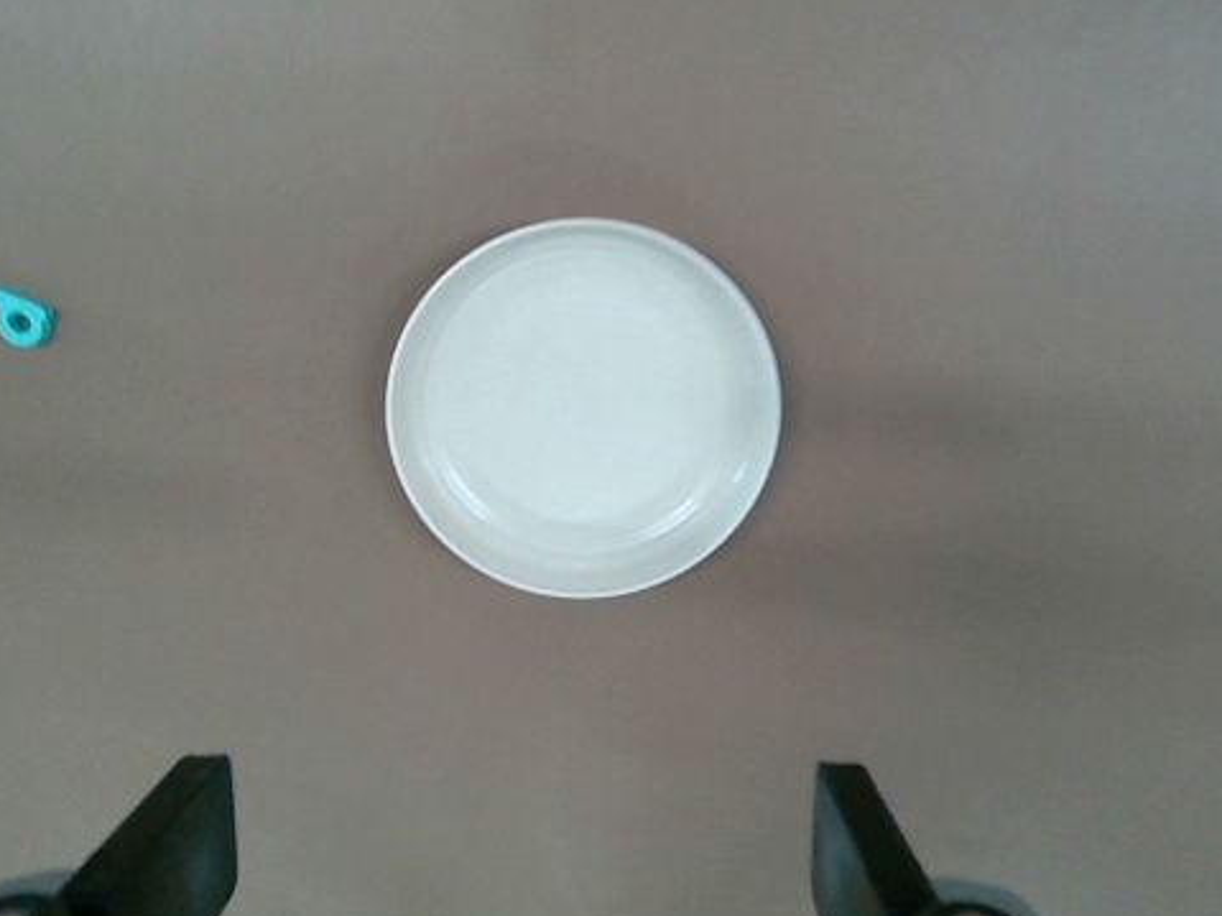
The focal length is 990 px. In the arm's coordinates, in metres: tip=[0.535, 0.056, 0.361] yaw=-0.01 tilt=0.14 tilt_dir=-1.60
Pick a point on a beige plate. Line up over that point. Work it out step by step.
Beige plate: at (580, 406)
Going straight down, the gripper lands at: (570, 368)
Gap right in the image ≈ 0.004 m
Gap up in the image ≈ -0.021 m
Image right, in the arm's axes = (cos(yaw), sin(yaw)) = (cos(-0.01), sin(-0.01)) = (1.000, -0.010)
Image up, in the arm's axes = (-sin(yaw), cos(yaw)) = (0.010, 1.000)
Move = gap right × image right + gap up × image up = 0.004 × (1.000, -0.010) + (-0.021) × (0.010, 1.000) = (0.004, -0.021) m
Goal = tip + move = (0.535, 0.056) + (0.004, -0.021) = (0.539, 0.035) m
Length of the move = √(0.004² + (-0.021)²) = 0.021 m
Already lined up (within 0.02 m)? 0.021 ≥ 0.02, so no
